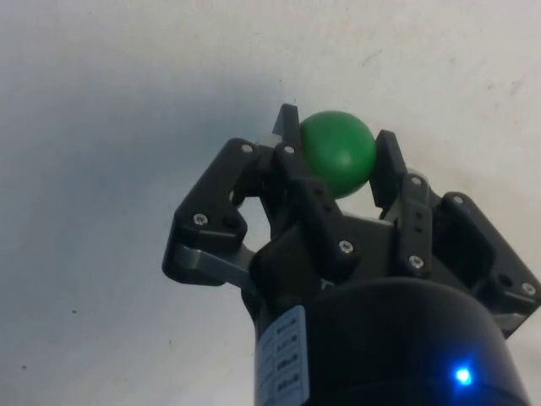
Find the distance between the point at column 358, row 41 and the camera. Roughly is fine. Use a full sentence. The distance between the camera and the point at column 358, row 41 comes out to 0.31 m.
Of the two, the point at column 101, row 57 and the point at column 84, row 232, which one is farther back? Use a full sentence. Comparing the point at column 101, row 57 with the point at column 84, row 232, the object at greater depth is the point at column 84, row 232.
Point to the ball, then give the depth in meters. column 338, row 152, 0.20 m
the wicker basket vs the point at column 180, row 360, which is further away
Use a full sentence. I can't answer that: there isn't a wicker basket in the photo.
